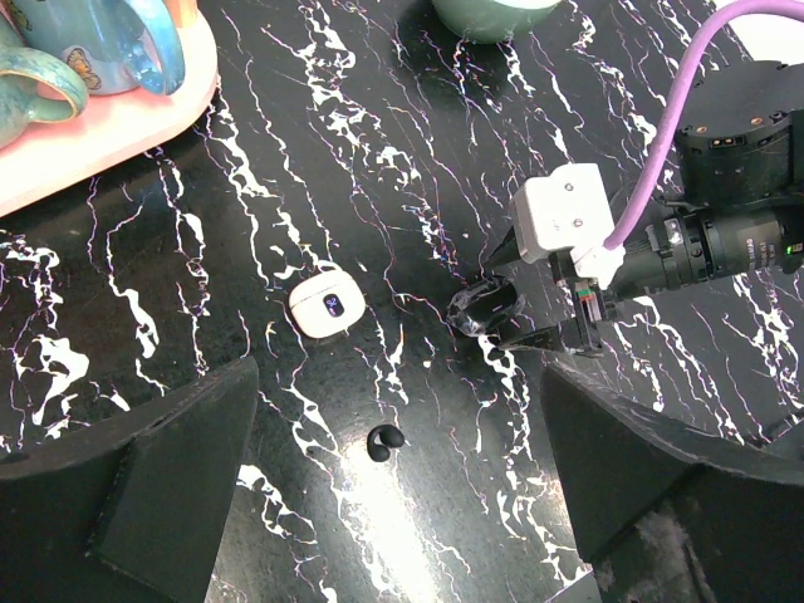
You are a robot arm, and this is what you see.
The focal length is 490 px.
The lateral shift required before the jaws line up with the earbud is 0.7 cm to the left.
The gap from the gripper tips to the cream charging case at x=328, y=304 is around 21.9 cm.
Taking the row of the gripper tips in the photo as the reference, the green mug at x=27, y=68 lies above it.
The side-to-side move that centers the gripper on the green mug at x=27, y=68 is 21.5 cm to the left.
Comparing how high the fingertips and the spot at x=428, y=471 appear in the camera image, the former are higher.
